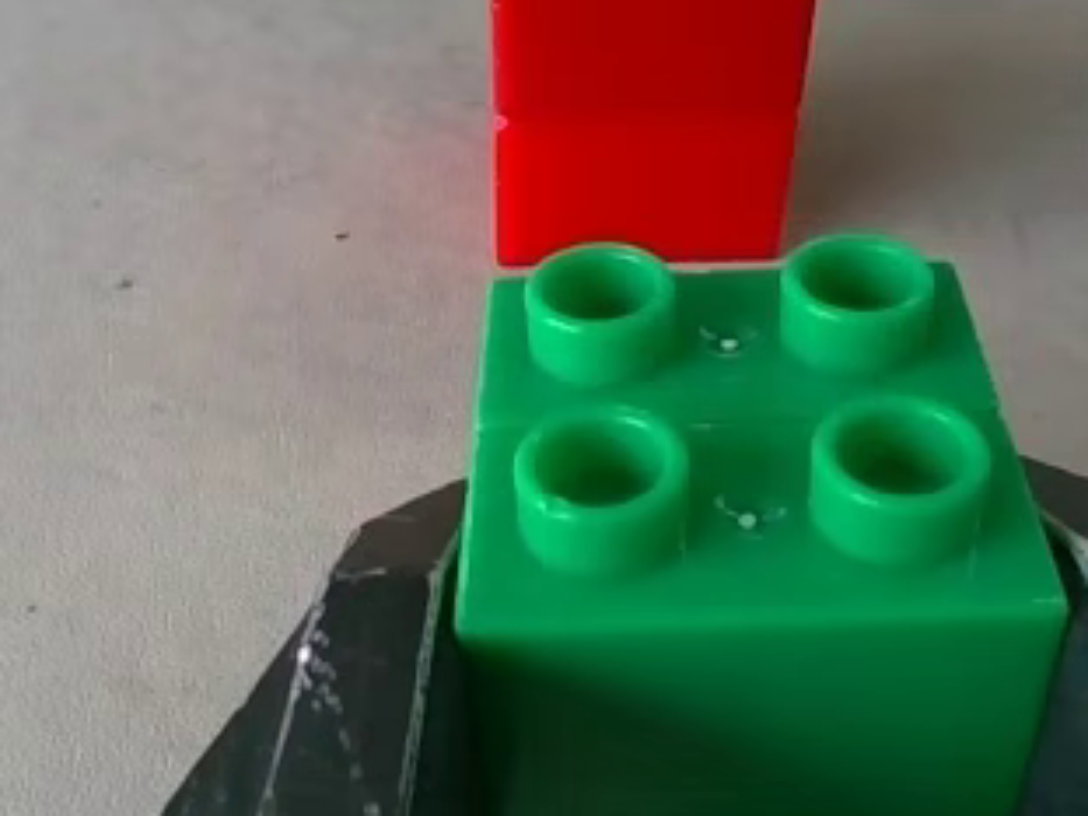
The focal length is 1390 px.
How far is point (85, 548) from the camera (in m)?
0.12
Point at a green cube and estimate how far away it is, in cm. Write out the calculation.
Location: (764, 597)
Edges: (459, 615), (1061, 605)
Size in the image = sqrt((1061 - 459)^2 + (615 - 605)^2) = 602 px
Physical size ≈ 3.1 cm
Depth = focal length * physical size / size in the image = 1390 * 3.1 / 602 = 7.2 cm
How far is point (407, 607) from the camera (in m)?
0.07
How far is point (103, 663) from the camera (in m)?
0.11
